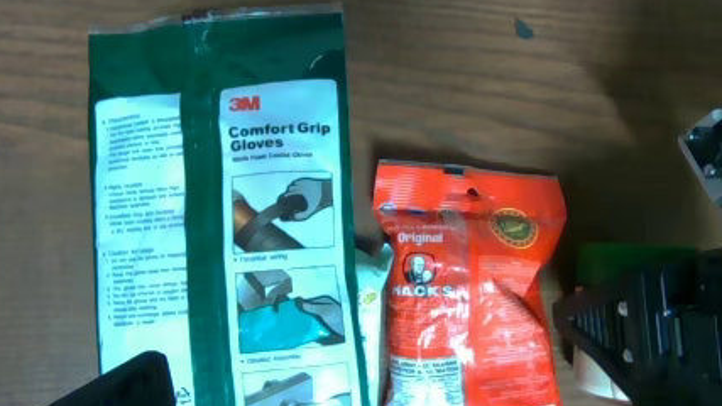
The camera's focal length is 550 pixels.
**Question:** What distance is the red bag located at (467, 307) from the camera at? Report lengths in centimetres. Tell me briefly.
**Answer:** Looking through the camera, the red bag located at (467, 307) is about 29.0 centimetres away.

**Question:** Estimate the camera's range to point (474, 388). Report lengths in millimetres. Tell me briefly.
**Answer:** In camera coordinates, point (474, 388) has a depth of 293 millimetres.

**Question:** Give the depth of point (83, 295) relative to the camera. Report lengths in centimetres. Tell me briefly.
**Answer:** Point (83, 295) sits 30.0 centimetres from the camera.

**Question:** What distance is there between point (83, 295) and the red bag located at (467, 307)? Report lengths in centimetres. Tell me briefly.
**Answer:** The distance separating point (83, 295) and the red bag located at (467, 307) is roughly 20.2 centimetres.

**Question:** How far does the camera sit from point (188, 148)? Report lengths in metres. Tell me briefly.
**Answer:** The range from the camera to point (188, 148) is 0.284 metres.

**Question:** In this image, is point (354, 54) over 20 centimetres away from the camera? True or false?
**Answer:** true

